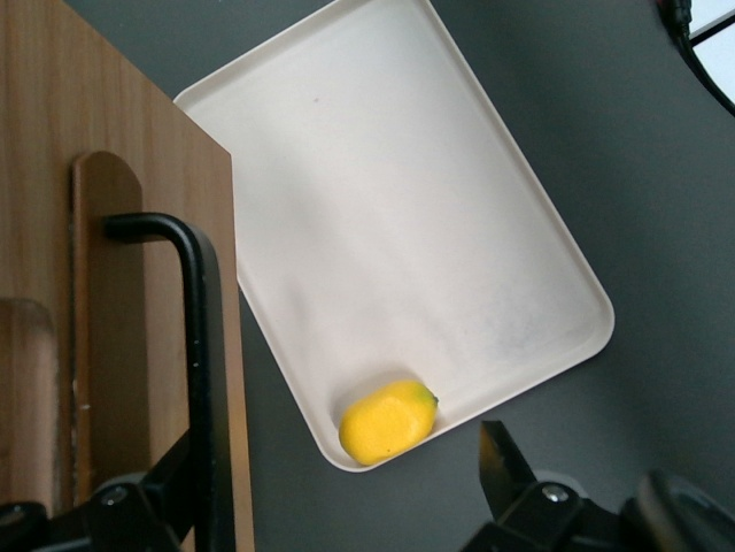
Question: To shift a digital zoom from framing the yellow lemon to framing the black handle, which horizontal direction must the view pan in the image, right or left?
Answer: left

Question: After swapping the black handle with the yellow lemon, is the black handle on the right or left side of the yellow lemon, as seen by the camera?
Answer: right

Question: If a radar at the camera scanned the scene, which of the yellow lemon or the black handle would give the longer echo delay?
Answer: the yellow lemon

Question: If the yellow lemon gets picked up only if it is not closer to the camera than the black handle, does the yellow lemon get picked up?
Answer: yes

